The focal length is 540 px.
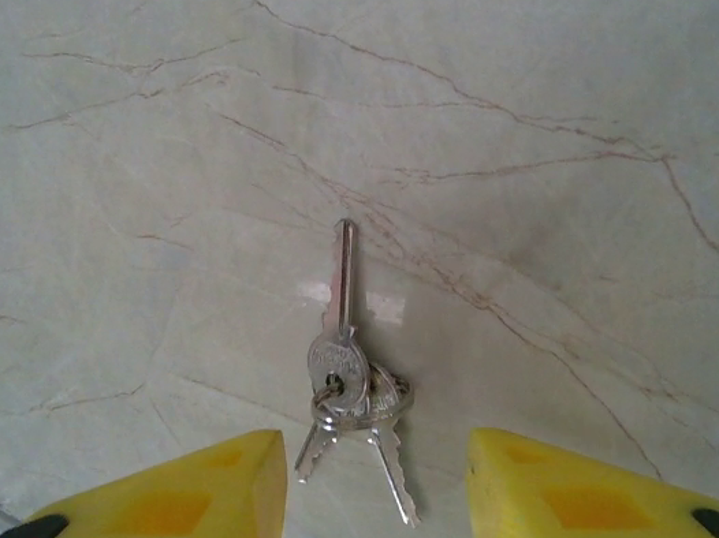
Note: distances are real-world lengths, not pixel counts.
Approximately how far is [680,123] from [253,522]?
0.269 ft

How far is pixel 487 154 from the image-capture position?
0.090 metres

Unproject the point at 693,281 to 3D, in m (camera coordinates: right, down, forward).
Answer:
(0.051, 0.002, 0.081)

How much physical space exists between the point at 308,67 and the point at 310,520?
0.109 m

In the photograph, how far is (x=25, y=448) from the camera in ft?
0.656

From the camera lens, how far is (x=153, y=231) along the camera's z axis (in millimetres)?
133

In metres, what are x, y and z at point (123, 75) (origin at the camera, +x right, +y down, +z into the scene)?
(-0.054, -0.045, 0.123)

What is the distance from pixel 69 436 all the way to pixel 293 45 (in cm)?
15.5

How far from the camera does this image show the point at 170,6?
0.364 feet

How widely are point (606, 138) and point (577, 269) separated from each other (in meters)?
0.022

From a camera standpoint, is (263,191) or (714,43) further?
(263,191)

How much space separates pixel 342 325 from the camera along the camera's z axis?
114 millimetres

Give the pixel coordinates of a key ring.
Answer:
(379, 395)

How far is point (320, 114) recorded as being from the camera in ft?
0.335

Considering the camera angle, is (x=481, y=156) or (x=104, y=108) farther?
(x=104, y=108)

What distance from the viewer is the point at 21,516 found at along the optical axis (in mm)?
220

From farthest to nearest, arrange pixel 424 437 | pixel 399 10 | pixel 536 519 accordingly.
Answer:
1. pixel 424 437
2. pixel 399 10
3. pixel 536 519

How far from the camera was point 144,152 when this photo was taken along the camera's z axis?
0.127 m

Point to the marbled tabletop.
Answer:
[591, 103]
